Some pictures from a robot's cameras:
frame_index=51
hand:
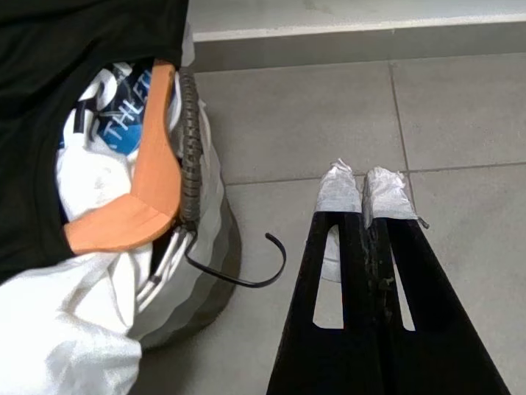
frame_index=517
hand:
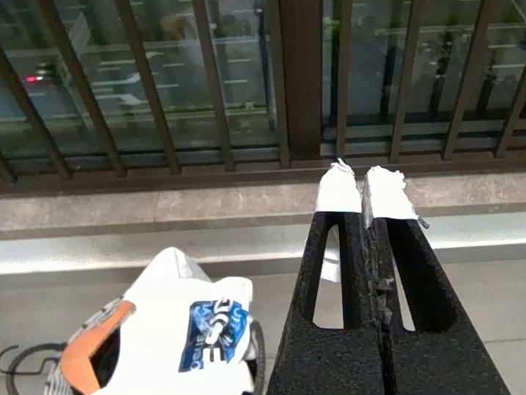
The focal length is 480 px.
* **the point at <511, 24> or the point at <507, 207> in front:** The point at <511, 24>.
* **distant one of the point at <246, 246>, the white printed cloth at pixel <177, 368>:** The point at <246, 246>.
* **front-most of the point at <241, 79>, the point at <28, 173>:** The point at <241, 79>.
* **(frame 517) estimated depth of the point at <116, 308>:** 898 mm.
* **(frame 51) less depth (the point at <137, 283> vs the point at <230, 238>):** The point at <137, 283>.
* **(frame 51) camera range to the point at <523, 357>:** 621 mm.
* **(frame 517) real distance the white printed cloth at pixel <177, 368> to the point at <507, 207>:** 788 mm.
